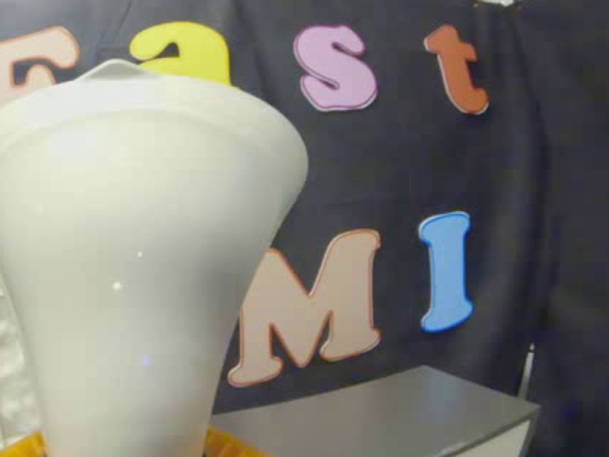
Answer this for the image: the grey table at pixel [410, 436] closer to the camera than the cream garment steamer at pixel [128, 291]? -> no
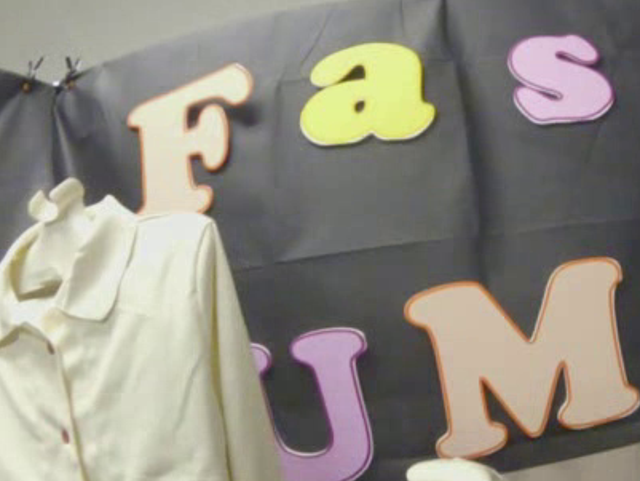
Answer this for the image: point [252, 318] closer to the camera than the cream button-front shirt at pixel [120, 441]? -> no
